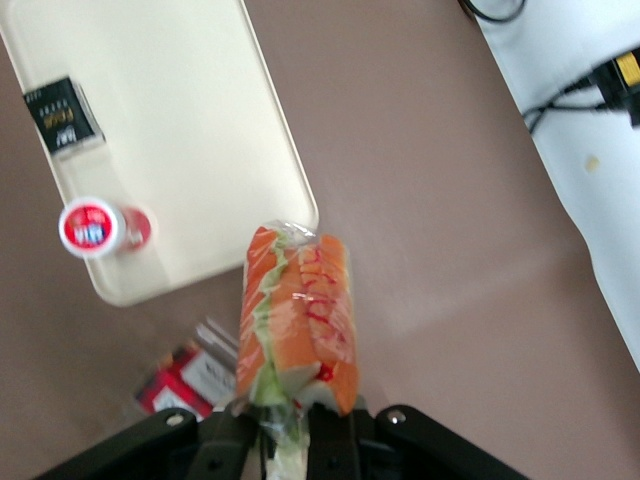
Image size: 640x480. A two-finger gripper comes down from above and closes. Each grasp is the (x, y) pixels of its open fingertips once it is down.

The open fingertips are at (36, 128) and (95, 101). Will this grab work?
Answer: Yes

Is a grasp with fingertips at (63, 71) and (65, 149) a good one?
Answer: No

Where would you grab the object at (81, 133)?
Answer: [[36, 135], [99, 107]]

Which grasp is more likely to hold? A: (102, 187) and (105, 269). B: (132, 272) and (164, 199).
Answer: A

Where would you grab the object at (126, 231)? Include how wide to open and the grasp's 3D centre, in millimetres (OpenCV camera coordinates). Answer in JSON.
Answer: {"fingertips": [[102, 266], [107, 190]], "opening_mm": 77, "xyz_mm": [-222, -12, 387]}

